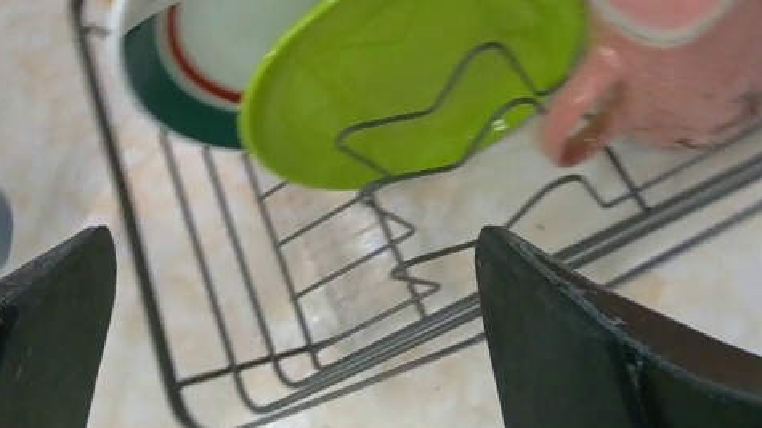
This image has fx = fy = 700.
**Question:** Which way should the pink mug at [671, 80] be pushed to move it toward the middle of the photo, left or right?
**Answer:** Left

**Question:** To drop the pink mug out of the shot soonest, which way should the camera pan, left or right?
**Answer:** Left

